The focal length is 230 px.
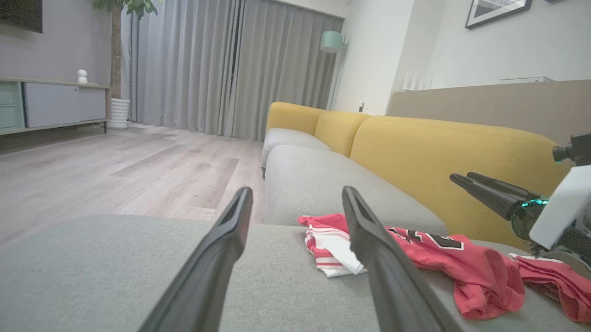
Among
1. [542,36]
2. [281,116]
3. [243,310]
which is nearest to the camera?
[243,310]

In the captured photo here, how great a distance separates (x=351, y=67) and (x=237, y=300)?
119.14 inches

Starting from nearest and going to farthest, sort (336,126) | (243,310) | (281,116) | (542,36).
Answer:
1. (243,310)
2. (542,36)
3. (336,126)
4. (281,116)

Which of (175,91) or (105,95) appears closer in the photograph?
(105,95)

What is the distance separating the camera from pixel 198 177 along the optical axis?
161.8cm

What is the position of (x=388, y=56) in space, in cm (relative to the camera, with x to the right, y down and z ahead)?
(80.4, -104.6, 194.0)

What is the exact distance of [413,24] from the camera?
170.4 cm

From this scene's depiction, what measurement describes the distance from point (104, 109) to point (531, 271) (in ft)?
10.26

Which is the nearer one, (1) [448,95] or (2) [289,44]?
(1) [448,95]

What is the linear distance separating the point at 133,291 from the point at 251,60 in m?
3.59

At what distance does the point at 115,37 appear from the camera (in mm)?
2383

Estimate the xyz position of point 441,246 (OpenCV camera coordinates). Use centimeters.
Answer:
(22.3, 10.6, 34.1)

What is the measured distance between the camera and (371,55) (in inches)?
89.36

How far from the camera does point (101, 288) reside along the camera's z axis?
0.780 ft

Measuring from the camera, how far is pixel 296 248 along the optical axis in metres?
0.38

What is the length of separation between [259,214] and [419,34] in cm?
183.9

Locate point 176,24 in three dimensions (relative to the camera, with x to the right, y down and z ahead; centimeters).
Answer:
(-163.1, -209.6, 300.7)

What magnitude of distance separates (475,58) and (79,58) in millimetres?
3506

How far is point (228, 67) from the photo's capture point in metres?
3.27

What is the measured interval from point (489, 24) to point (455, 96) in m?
0.61

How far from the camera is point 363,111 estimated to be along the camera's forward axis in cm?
229.3

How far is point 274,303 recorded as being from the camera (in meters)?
0.26

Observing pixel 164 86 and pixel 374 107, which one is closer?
pixel 374 107
